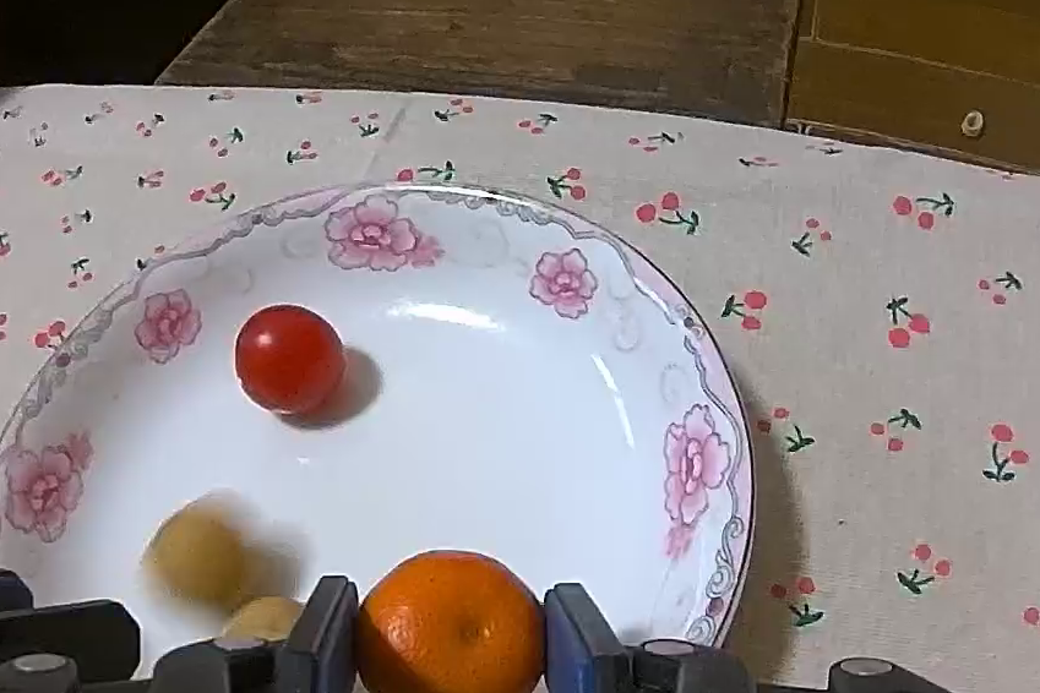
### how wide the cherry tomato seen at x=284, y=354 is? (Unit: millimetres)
around 28 millimetres

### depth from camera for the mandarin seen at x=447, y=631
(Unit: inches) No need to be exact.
around 5 inches

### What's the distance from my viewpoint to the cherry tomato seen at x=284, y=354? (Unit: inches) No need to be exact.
around 9 inches

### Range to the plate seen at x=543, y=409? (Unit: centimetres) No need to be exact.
around 23 centimetres

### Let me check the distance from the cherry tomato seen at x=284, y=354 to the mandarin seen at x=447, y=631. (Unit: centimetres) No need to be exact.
around 12 centimetres

